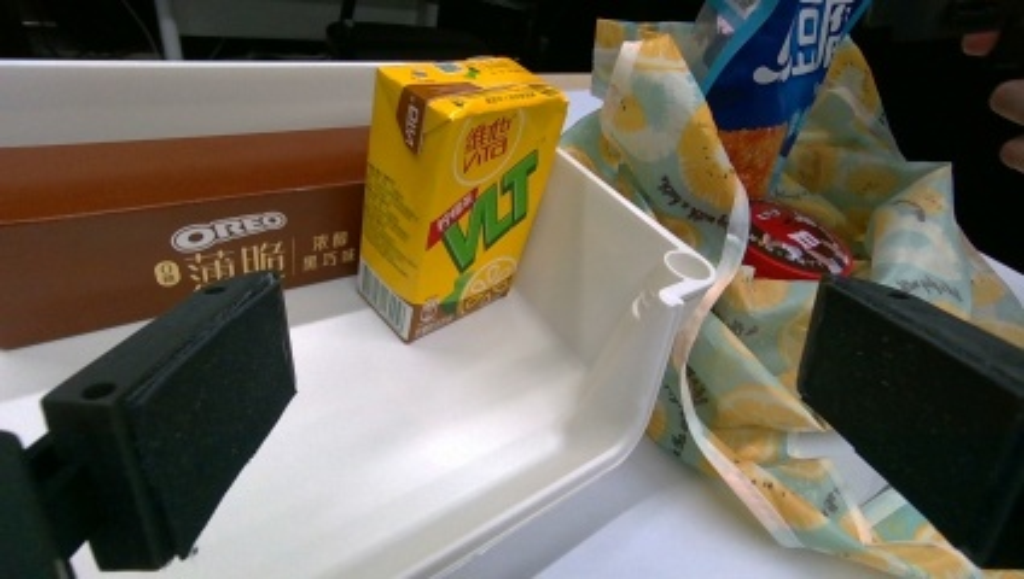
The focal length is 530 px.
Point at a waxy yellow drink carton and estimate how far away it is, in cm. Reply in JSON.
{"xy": [467, 196], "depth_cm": 19.9}
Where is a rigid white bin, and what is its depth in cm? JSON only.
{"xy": [604, 363], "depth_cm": 20.1}
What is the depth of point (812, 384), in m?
0.090
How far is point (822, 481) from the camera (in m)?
0.208
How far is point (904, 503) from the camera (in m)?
0.219
